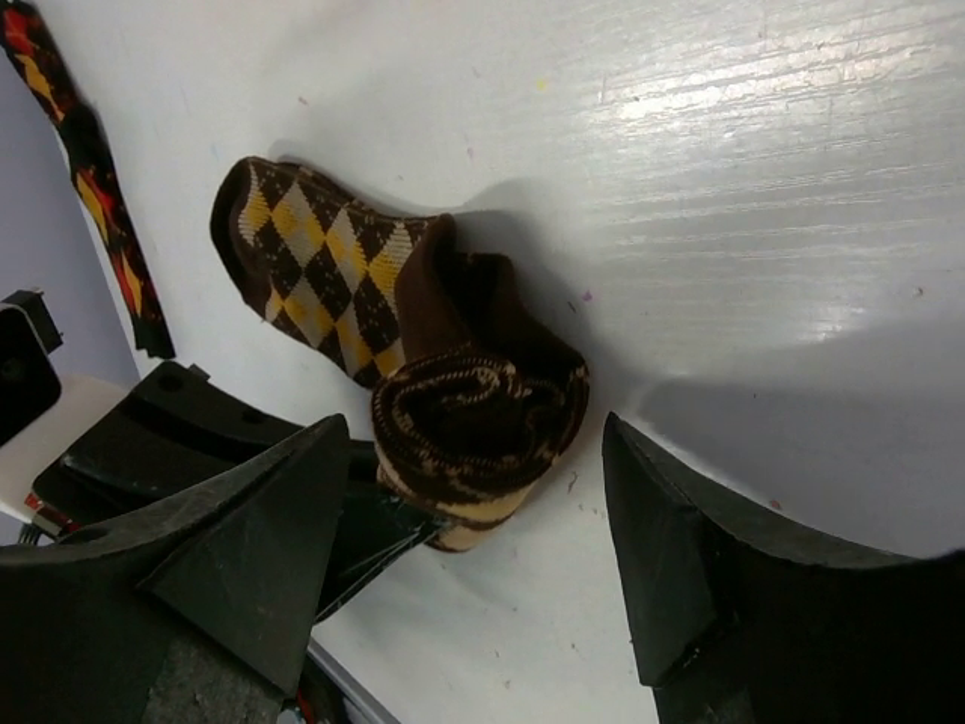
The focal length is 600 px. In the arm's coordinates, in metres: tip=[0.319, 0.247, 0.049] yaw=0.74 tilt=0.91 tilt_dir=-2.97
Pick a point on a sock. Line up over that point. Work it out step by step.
Sock: pixel (312, 257)
Going straight down, the gripper lands at: (473, 432)
Offset right in the picture ≈ -0.117 m
Offset up in the picture ≈ 0.019 m
Picture right, in the arm's axes = (cos(yaw), sin(yaw)) = (cos(0.74), sin(0.74)) = (0.738, 0.674)
Picture up, in the arm's axes = (-sin(yaw), cos(yaw)) = (-0.674, 0.738)
Move = offset right × picture right + offset up × picture up = -0.117 × (0.738, 0.674) + 0.019 × (-0.674, 0.738) = (-0.099, -0.065) m
New position = tip + move = (0.319, 0.247) + (-0.099, -0.065) = (0.220, 0.182) m
Length of the move = √((-0.099)² + (-0.065)²) = 0.118 m
Lined up already (within 0.02 m)? 0.118 ≥ 0.02, so no
